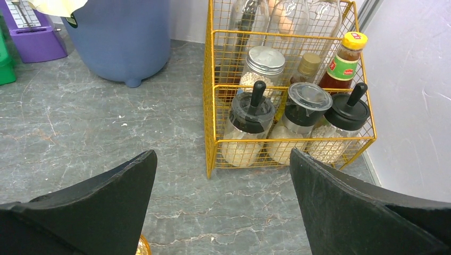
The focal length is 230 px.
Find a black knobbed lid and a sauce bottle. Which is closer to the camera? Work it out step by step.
Black knobbed lid: at (251, 115), depth ≈ 31.0 cm
Sauce bottle: at (337, 78), depth ≈ 36.7 cm
Compare the depths: 31.0 < 36.7
Answer: black knobbed lid
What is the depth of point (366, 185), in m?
0.087
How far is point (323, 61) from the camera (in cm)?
37.9
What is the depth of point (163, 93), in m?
0.532
